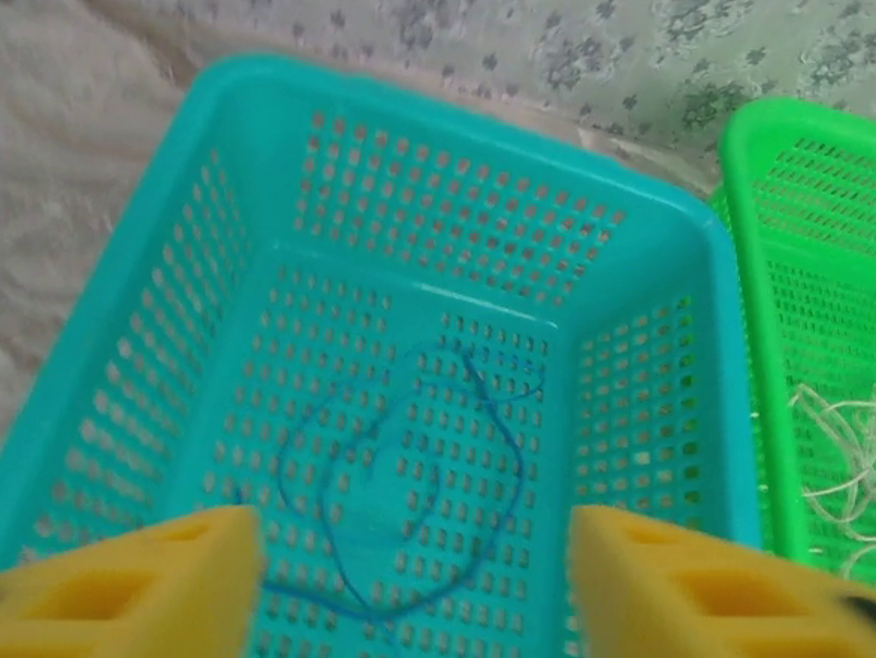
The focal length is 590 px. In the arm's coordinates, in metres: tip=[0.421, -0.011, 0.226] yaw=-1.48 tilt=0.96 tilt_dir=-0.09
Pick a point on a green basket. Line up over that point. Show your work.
Green basket: pixel (794, 201)
Spot straight below the gripper: (309, 597)
Gap right in the image ≈ 0.314 m
Gap up in the image ≈ 0.251 m
Image right, in the arm's axes = (cos(yaw), sin(yaw)) = (cos(-1.48), sin(-1.48)) = (0.091, -0.996)
Image up, in the arm's axes = (-sin(yaw), cos(yaw)) = (0.996, 0.091)
Move = gap right · image right + gap up · image up = 0.314 · (0.091, -0.996) + 0.251 · (0.996, 0.091) = (0.279, -0.290) m
Goal = tip + move = (0.421, -0.011) + (0.279, -0.290) = (0.700, -0.301) m
Length of the move = √(0.279² + (-0.290)²) = 0.402 m
Already lined up (within 0.02 m)? 0.402 ≥ 0.02, so no
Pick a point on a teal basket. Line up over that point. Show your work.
Teal basket: pixel (378, 305)
Spot straight below the gripper: (309, 597)
Gap right in the image ≈ 0.028 m
Gap up in the image ≈ 0.153 m
Image right, in the arm's axes = (cos(yaw), sin(yaw)) = (cos(-1.48), sin(-1.48)) = (0.091, -0.996)
Image up, in the arm's axes = (-sin(yaw), cos(yaw)) = (0.996, 0.091)
Move = gap right · image right + gap up · image up = 0.028 · (0.091, -0.996) + 0.153 · (0.996, 0.091) = (0.155, -0.014) m
Goal = tip + move = (0.421, -0.011) + (0.155, -0.014) = (0.576, -0.025) m
Length of the move = √(0.155² + (-0.014)²) = 0.156 m
Already lined up (within 0.02 m)? 0.156 ≥ 0.02, so no
